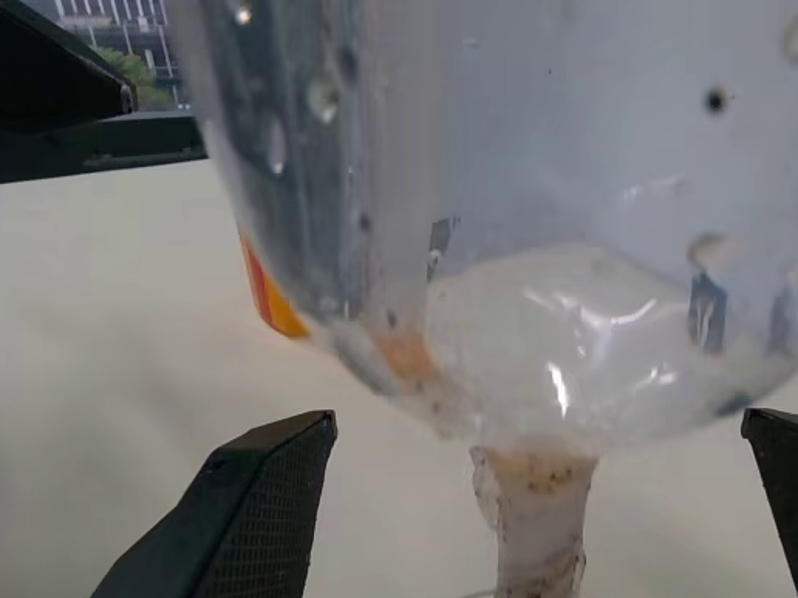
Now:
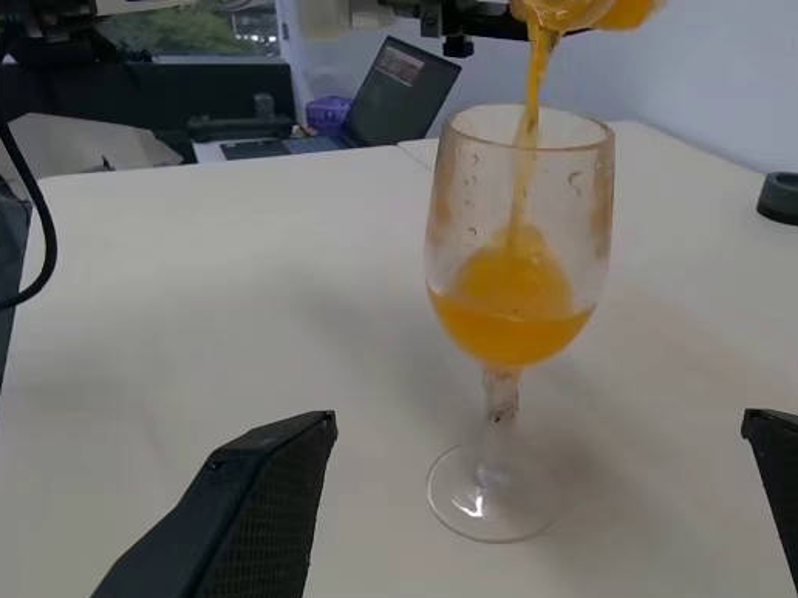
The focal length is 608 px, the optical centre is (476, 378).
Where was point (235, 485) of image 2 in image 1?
on the gripper
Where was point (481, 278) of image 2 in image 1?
moved
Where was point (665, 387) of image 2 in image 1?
hidden
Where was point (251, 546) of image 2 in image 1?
on the gripper
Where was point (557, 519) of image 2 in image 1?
out of view
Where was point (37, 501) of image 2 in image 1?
out of view
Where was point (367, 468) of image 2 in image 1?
out of view
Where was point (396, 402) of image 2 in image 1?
hidden
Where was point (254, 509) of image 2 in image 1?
on the gripper
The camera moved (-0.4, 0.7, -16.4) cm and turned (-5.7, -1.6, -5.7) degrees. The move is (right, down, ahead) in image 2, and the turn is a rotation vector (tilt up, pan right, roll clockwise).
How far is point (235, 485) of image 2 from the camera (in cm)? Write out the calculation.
Match in image 1: it moves with the camera, so can't triangulate
Estimated depth ≈ 6.9 cm
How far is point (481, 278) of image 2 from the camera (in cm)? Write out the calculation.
Match in image 1: it moved, so can't triangulate
Estimated depth ≈ 21.0 cm
